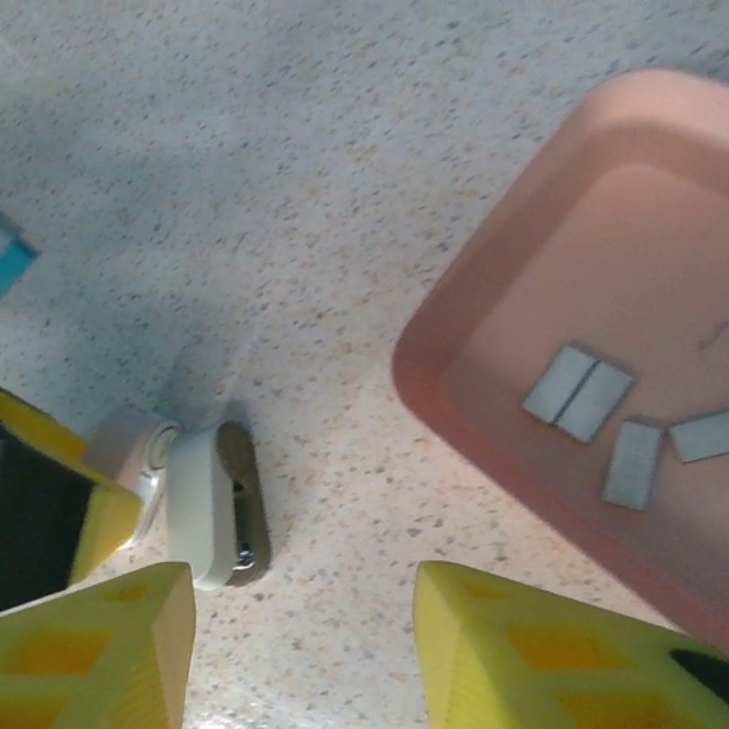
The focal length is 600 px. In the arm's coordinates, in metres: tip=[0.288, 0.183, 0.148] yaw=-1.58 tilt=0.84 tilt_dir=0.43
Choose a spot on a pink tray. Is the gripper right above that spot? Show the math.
Pink tray: pixel (631, 243)
Spot straight below the gripper: (466, 564)
Error right in the picture ≈ 0.068 m
Error up in the picture ≈ 0.109 m
Picture right, in the arm's axes = (cos(yaw), sin(yaw)) = (cos(-1.58), sin(-1.58)) = (-0.009, -1.000)
Picture up, in the arm's axes = (-sin(yaw), cos(yaw)) = (1.000, -0.009)
Move = error right × picture right + error up × picture up = 0.068 × (-0.009, -1.000) + 0.109 × (1.000, -0.009) = (0.108, -0.069) m
Goal = tip + move = (0.288, 0.183) + (0.108, -0.069) = (0.396, 0.114) m
Length of the move = √(0.108² + (-0.069)²) = 0.128 m
Lined up (within 0.02 m)? 0.128 ≥ 0.02, so no
